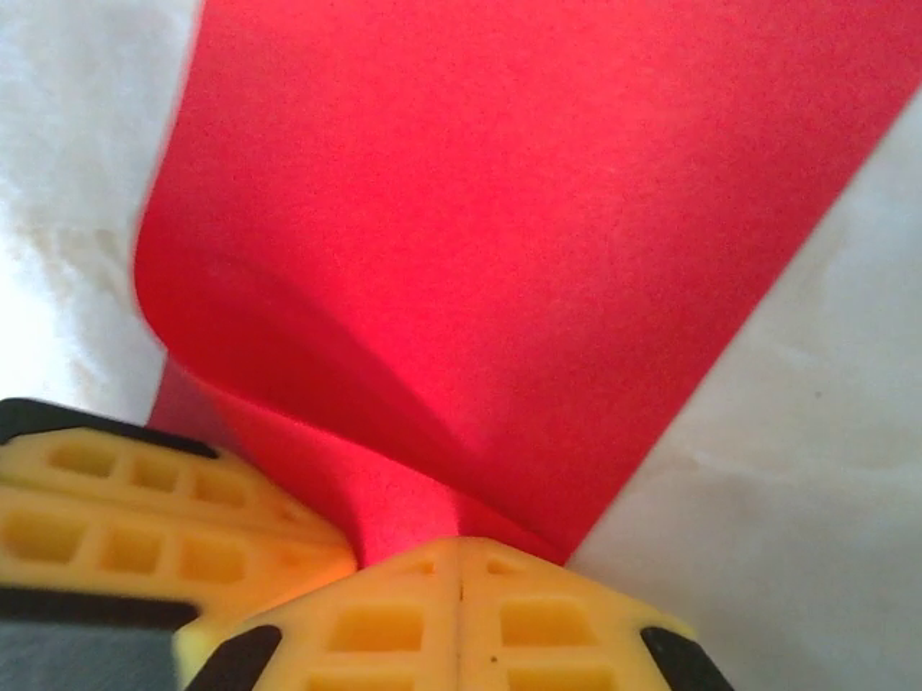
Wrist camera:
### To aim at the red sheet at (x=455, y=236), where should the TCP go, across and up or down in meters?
0.001m to the left / 0.053m up

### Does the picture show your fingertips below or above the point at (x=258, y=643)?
above

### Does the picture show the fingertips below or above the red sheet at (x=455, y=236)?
below

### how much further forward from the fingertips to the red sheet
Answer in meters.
0.007m

